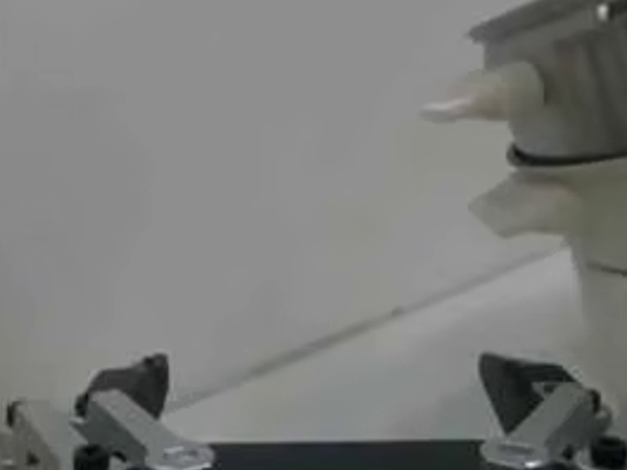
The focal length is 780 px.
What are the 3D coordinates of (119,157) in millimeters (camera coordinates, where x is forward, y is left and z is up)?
(693, 174, 70)

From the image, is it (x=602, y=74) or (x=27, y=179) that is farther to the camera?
(x=27, y=179)

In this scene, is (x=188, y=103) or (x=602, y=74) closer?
(x=602, y=74)

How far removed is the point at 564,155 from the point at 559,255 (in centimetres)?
39.0

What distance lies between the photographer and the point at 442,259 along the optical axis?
0.739 metres

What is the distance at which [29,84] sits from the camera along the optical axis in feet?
2.206

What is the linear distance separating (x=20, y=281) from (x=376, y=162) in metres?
0.343

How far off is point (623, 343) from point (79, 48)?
50.7 cm

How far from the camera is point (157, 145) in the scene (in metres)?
0.694

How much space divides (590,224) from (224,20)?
0.425m

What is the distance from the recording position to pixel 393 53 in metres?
0.698

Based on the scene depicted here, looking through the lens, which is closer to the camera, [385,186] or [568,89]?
[568,89]

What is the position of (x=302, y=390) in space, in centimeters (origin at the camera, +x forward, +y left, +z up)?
(65.7, 0.9, -12.8)

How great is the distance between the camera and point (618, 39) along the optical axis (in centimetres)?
30.0

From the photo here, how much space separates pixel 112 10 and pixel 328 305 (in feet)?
1.084

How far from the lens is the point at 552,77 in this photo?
1.107 feet

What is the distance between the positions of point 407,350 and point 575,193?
1.072 feet

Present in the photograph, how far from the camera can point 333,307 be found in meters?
0.739

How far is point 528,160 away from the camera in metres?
0.382

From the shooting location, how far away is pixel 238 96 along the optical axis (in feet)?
2.271

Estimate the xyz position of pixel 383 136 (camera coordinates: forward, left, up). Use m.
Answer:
(0.712, -0.063, 0.091)
